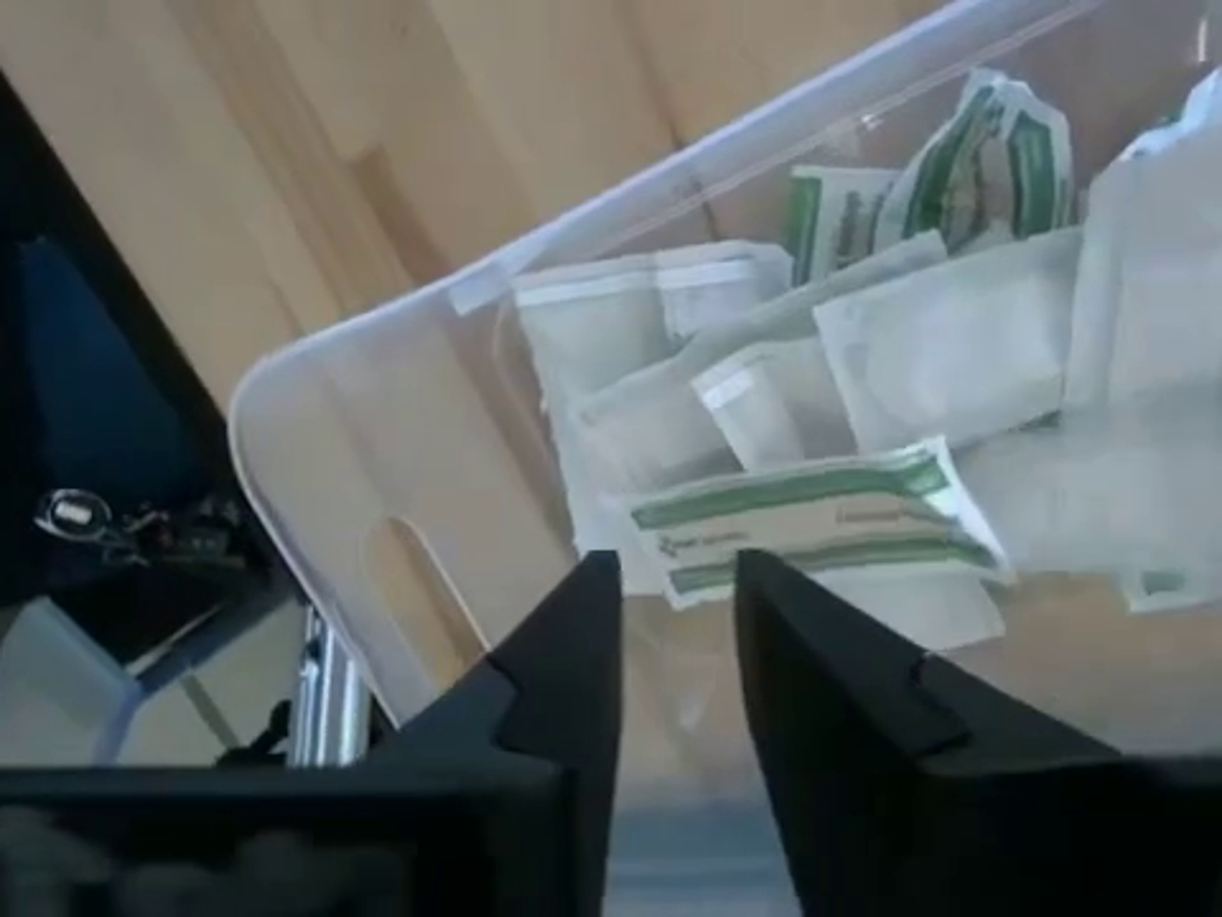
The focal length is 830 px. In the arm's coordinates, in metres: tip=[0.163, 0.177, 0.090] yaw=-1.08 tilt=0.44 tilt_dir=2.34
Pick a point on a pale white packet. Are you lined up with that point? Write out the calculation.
Pale white packet: pixel (770, 398)
Where the gripper would land: (826, 387)
Error right in the image ≈ -0.013 m
Error up in the image ≈ -0.007 m
Image right, in the arm's axes = (cos(yaw), sin(yaw)) = (cos(-1.08), sin(-1.08)) = (0.471, -0.882)
Image up, in the arm's axes = (-sin(yaw), cos(yaw)) = (0.882, 0.471)
Move = error right × image right + error up × image up = -0.013 × (0.471, -0.882) + (-0.007) × (0.882, 0.471) = (-0.012, 0.008) m
New position = tip + move = (0.163, 0.177) + (-0.012, 0.008) = (0.151, 0.185) m
Length of the move = √((-0.012)² + 0.008²) = 0.014 m
Lined up (within 0.02 m)? 0.014 < 0.02, so yes
